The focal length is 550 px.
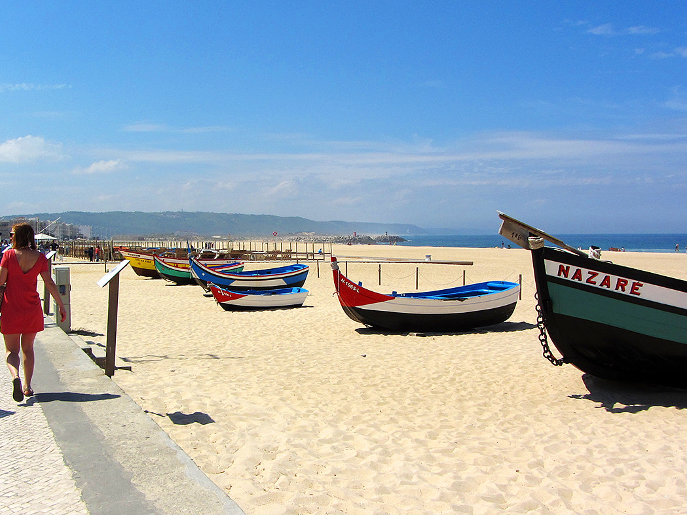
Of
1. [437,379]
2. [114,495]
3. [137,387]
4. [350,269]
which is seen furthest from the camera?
[350,269]

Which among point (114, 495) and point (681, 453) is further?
point (681, 453)

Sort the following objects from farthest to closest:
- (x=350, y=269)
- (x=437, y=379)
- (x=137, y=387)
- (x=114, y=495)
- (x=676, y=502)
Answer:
(x=350, y=269) → (x=437, y=379) → (x=137, y=387) → (x=676, y=502) → (x=114, y=495)

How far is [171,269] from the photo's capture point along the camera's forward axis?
2368cm

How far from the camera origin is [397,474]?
14.5ft

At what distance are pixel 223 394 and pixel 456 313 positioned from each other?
21.7 feet

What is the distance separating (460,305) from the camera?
39.2 feet

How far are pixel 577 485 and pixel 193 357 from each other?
626 centimetres

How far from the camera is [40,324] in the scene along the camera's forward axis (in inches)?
190

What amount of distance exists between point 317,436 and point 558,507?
2.17m

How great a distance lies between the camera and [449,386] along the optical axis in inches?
299

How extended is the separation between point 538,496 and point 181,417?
11.2 feet

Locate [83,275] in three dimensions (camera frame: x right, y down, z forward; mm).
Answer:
(-14174, 968, 28902)

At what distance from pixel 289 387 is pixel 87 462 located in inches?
150

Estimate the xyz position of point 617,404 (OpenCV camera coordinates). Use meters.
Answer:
(3.36, 1.80, 6.93)

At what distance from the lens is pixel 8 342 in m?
4.80

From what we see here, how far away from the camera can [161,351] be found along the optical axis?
31.0ft

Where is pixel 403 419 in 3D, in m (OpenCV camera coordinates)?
(0.65, 1.79, 6.06)

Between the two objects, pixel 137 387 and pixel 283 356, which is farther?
pixel 283 356

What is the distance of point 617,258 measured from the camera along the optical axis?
49.1 metres

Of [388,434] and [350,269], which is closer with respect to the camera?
[388,434]

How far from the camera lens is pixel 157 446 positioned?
3.81 meters

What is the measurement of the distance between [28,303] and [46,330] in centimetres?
439
